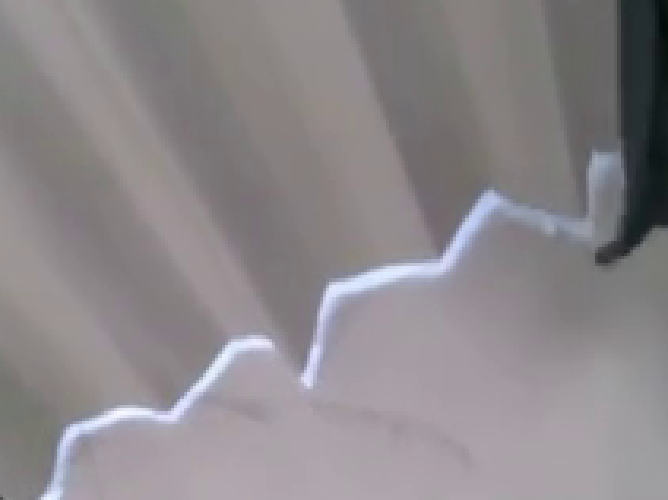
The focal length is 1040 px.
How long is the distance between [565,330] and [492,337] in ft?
0.285

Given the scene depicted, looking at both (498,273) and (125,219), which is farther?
(498,273)

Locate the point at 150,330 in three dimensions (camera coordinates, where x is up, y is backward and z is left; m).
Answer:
(-0.101, -1.267, 0.229)

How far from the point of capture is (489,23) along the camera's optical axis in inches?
46.66

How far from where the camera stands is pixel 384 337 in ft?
4.401

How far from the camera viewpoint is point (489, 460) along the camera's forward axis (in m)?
1.191

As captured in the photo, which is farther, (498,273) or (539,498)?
(498,273)

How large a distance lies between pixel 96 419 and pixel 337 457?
0.335m

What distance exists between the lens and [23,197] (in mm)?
1064

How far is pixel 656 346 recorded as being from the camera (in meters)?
1.227

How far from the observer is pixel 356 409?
1283mm

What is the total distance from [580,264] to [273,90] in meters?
0.467

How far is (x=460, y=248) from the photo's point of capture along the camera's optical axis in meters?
1.391

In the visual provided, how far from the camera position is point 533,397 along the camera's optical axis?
123.1 cm

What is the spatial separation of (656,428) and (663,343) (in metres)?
0.114

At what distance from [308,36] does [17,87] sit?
1.016ft

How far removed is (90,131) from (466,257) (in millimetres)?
558

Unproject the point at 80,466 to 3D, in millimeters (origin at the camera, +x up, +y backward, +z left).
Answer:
(-289, -1332, 336)

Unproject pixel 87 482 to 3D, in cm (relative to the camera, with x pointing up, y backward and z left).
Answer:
(-30.6, -131.3, 32.3)

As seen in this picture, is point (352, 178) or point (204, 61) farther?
point (352, 178)

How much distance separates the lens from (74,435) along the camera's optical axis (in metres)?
1.336
